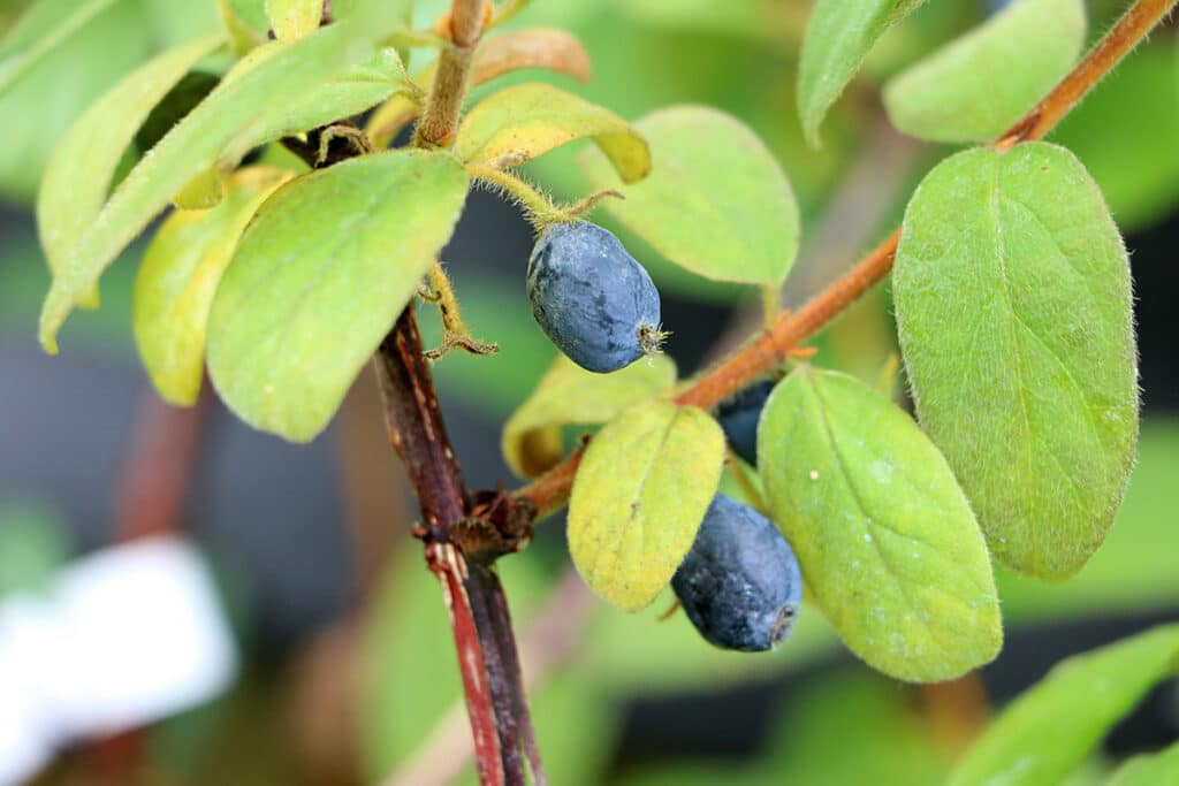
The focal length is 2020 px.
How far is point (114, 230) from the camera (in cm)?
13.8
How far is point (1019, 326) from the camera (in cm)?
15.9
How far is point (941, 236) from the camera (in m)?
0.160
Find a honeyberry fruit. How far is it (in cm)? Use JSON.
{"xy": [739, 579], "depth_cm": 16.7}
